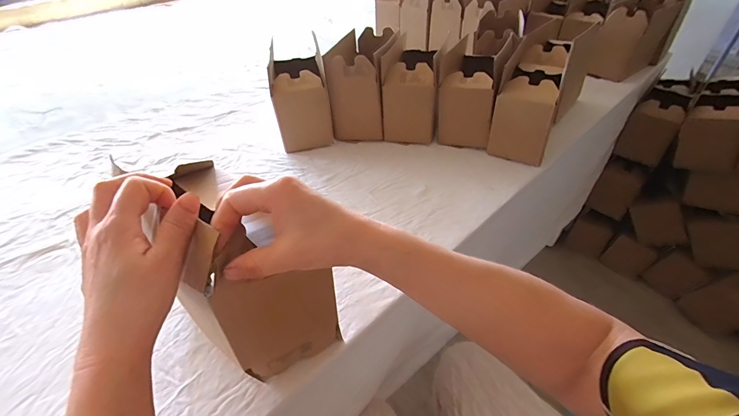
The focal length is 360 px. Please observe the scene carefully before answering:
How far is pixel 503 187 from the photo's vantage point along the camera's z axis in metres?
0.68

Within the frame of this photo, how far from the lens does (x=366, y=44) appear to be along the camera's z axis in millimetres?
858

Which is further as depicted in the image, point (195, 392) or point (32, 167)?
point (32, 167)

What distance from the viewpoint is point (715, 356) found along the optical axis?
1.17 meters

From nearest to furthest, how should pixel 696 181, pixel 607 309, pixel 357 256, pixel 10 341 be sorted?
pixel 357 256
pixel 10 341
pixel 696 181
pixel 607 309

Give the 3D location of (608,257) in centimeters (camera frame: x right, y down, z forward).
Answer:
(89.0, 18.4, 133.0)

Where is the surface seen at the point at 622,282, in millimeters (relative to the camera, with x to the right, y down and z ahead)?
(928, 274, 1310)

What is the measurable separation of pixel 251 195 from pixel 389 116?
54.9cm

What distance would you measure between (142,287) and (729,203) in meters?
1.38

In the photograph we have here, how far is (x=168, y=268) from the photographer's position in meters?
0.26

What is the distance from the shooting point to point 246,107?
93.4 centimetres

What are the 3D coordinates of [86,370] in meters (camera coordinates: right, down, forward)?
(-0.171, 0.098, 0.216)

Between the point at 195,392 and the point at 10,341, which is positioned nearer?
the point at 195,392

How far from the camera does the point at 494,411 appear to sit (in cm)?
56.8

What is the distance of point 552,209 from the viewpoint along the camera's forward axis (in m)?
1.16

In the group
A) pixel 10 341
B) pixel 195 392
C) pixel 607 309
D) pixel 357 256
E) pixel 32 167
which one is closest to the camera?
pixel 357 256

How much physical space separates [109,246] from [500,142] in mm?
691

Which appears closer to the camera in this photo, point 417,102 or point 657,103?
point 417,102

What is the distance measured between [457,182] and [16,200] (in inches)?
32.57

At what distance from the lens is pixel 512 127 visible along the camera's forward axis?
71.2cm

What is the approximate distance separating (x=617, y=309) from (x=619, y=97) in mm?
799

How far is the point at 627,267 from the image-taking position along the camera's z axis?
4.277 ft

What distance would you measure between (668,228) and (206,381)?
1.35m
